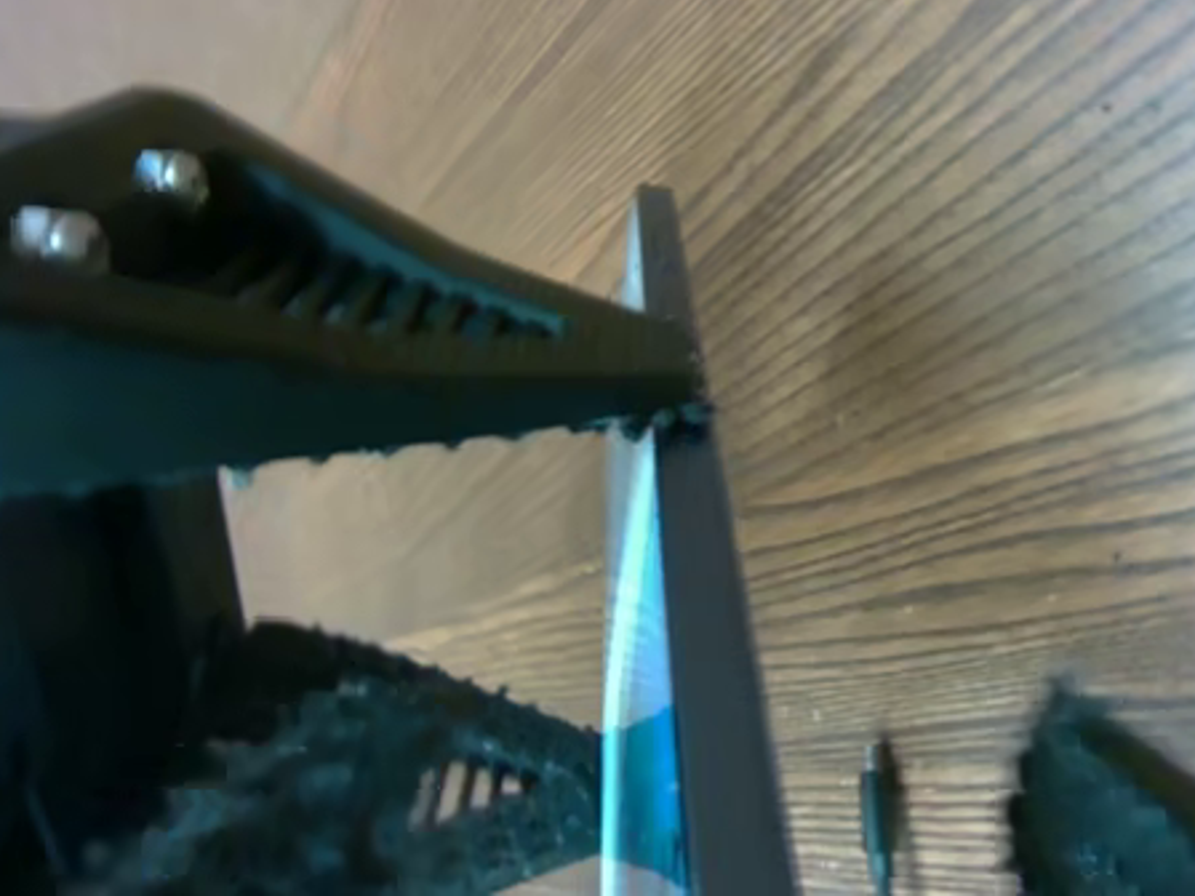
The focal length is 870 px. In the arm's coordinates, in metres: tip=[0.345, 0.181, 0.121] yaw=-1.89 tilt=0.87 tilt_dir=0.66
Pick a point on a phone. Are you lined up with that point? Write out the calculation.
Phone: at (681, 633)
Where the gripper would land, going straight down: (1159, 578)
Offset right in the picture ≈ 0.008 m (measured in the arm's xy plane; from this camera angle, the point appears left of the landing spot)
Offset up in the picture ≈ 0.014 m (measured in the arm's xy plane; from this camera angle, the point appears below the landing spot)
Picture right, in the arm's axes = (cos(yaw), sin(yaw)) = (cos(-1.89), sin(-1.89)) = (-0.314, -0.949)
Picture up, in the arm's axes = (-sin(yaw), cos(yaw)) = (0.949, -0.314)
Move = offset right · picture right + offset up · picture up = 0.008 · (-0.314, -0.949) + 0.014 · (0.949, -0.314) = (0.011, -0.012) m
Goal = tip + move = (0.345, 0.181) + (0.011, -0.012) = (0.356, 0.169) m
Length of the move = √(0.011² + (-0.012)²) = 0.016 m
Lined up (within 0.02 m)? 0.016 < 0.02, so yes
